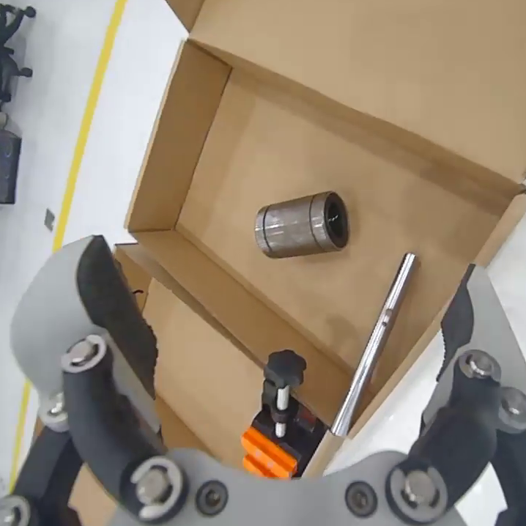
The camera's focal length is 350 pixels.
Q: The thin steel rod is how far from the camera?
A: 0.277 m
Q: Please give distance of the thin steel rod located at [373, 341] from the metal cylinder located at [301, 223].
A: 0.110 m
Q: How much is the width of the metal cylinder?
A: 0.049 m
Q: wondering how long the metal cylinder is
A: 0.083 m
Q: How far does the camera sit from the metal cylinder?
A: 0.284 m
